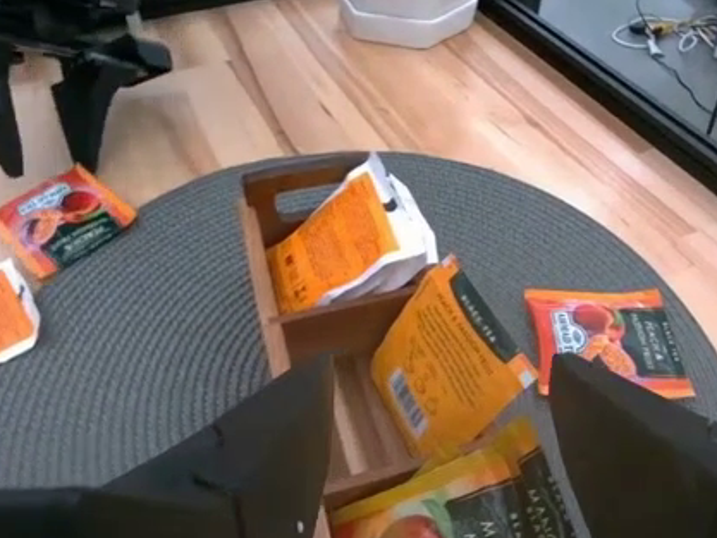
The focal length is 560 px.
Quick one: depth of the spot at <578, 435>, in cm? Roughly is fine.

9 cm

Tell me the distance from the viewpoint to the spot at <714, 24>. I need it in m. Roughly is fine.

2.30 m

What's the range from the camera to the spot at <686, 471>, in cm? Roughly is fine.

6 cm

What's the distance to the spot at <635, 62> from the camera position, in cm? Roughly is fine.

212 cm

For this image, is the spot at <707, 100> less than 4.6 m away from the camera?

yep

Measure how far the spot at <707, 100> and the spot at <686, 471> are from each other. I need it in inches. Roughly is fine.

92 in

